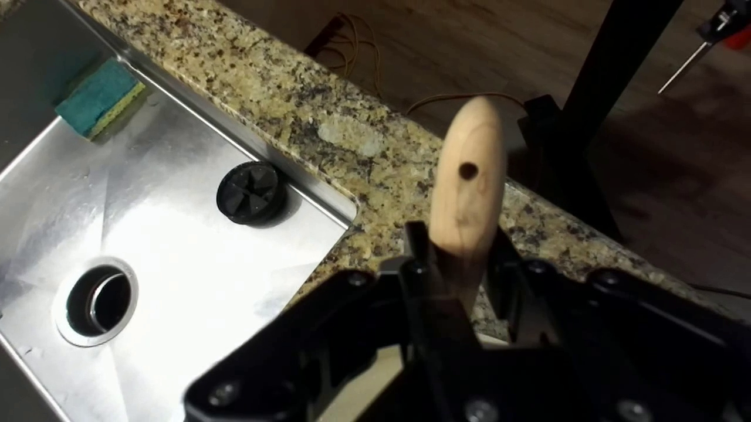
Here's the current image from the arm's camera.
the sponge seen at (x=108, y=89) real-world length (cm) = 10.9
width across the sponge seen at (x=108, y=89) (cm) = 7.4
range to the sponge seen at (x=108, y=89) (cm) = 61.6
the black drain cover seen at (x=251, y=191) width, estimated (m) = 0.082
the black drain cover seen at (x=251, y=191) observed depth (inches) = 20.9
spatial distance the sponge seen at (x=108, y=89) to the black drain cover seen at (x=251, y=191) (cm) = 28.6
